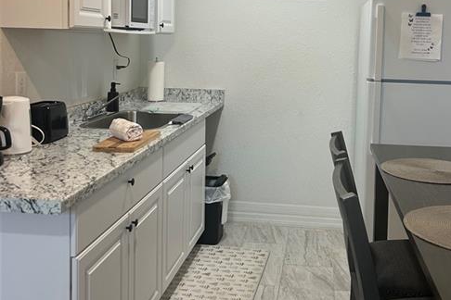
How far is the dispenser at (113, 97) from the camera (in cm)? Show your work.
Edges: (112, 81), (112, 113)
Real span ~ 20.2 cm
Apparent span = 113 - 81 = 32 px
Focal length ~ 530 px
Depth = focal length * real span / apparent span = 530 * 20.2 / 32 = 334.6 cm
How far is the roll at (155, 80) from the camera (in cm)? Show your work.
Edges: (157, 60), (155, 102)
Real span ~ 31.2 cm
Apparent span = sqrt((157 - 155)**2 + (102 - 60)**2) = 42 px
Depth = focal length * real span / apparent span = 530 * 31.2 / 42 = 393.7 cm
